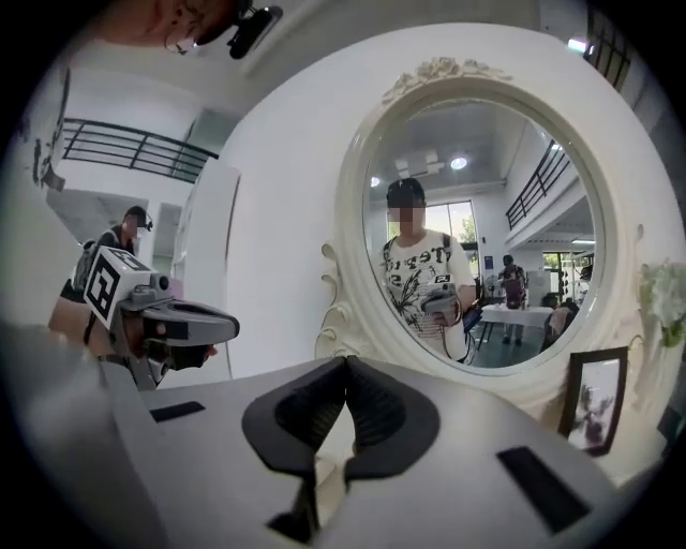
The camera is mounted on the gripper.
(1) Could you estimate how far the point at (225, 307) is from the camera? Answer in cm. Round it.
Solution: The camera is 90 cm from the point at (225, 307).
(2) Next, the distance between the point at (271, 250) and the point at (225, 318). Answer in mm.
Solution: Straight line: 461 mm.
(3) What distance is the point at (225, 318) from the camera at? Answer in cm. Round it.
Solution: About 16 cm.
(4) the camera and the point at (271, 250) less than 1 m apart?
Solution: Yes
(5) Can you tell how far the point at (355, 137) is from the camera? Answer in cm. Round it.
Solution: It's 30 cm away.
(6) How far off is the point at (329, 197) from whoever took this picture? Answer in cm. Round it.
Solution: 42 cm or so.
